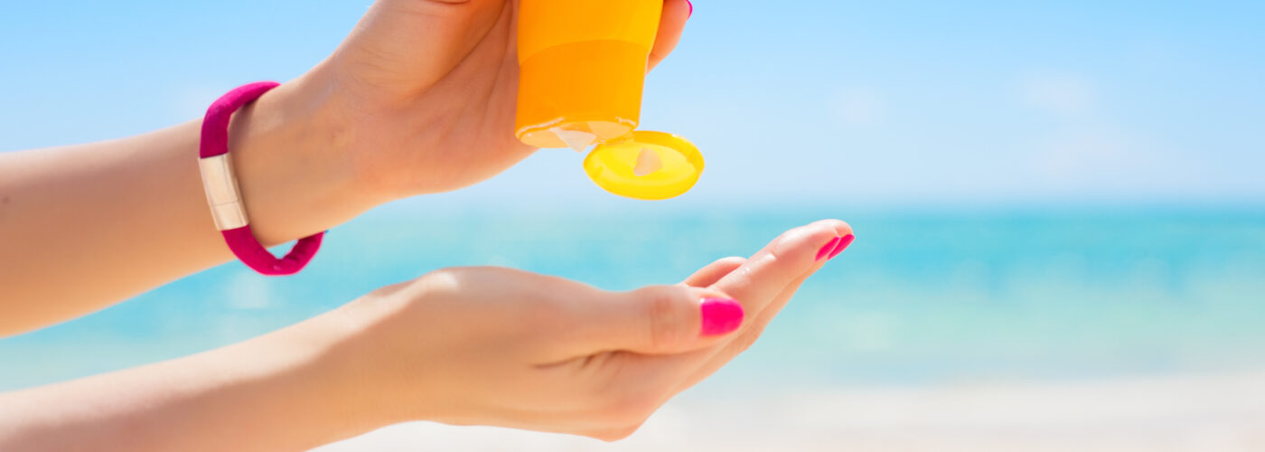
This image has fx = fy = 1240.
Q: Looking at this picture, how long is the pink bracelet? Report lengths in mm.
A: ~64 mm
Q: What's the depth to the pink bracelet? Report lengths in mm.
A: ~443 mm
